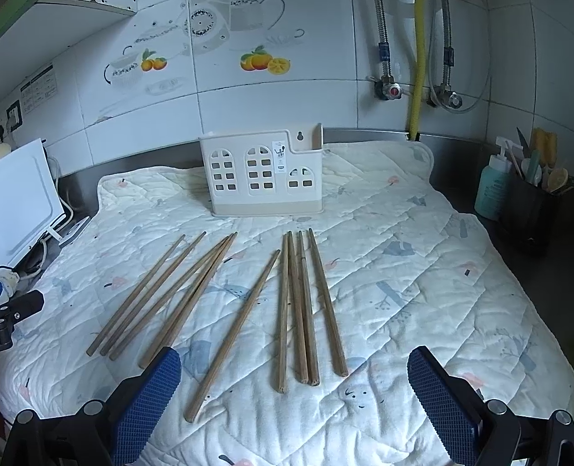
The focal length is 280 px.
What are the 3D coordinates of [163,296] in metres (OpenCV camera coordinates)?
(-0.147, 0.071, 0.303)

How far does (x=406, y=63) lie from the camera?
0.472 meters

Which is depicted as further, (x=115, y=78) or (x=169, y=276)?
(x=115, y=78)

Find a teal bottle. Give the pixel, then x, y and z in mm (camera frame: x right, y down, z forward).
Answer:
(493, 184), at (376, -103, 409)

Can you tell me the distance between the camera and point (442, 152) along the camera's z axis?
53.7cm

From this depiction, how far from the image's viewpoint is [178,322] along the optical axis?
0.871 feet

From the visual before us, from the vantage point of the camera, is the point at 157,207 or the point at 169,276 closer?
the point at 169,276

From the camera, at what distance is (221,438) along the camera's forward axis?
163 millimetres

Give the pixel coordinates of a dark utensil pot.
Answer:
[529,207]

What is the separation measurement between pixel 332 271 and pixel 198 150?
0.412 m

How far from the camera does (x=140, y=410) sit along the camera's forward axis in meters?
0.065

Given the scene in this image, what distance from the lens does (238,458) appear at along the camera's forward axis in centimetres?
15.4

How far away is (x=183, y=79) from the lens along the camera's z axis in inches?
20.04

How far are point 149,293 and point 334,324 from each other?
0.729ft

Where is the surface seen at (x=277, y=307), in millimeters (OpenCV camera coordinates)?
(-10, 75, 279)

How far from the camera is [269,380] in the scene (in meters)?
0.205

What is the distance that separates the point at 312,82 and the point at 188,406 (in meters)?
0.571

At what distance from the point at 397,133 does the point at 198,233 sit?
0.438 m

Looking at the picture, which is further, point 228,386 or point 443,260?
point 443,260
